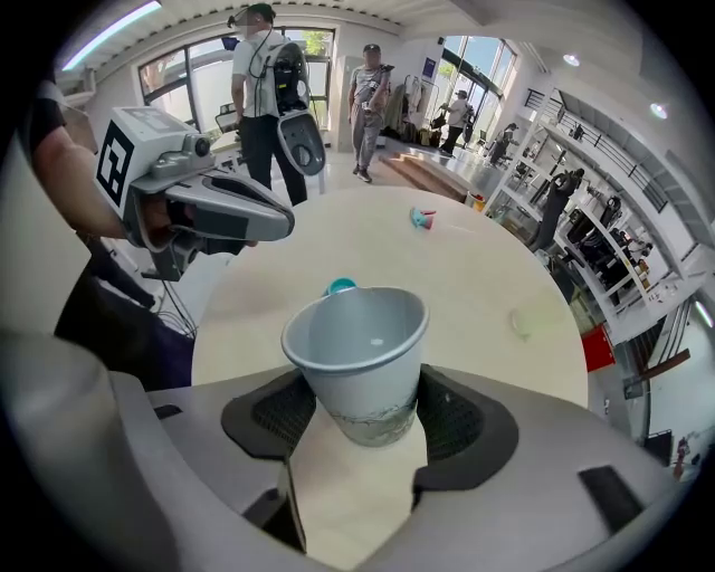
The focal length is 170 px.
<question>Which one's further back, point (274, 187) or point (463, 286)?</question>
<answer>I'd go with point (274, 187).</answer>
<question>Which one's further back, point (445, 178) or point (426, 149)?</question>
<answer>I'd go with point (426, 149).</answer>
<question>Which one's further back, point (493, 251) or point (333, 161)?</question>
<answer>I'd go with point (333, 161).</answer>
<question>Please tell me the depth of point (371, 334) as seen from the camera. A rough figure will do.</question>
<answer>Maybe 0.1 m.</answer>
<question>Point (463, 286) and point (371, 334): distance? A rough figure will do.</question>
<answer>0.3 m</answer>
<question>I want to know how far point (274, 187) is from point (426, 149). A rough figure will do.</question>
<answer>approx 3.4 m</answer>
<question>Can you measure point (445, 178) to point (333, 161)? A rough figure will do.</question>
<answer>Around 2.0 m, point to point.</answer>
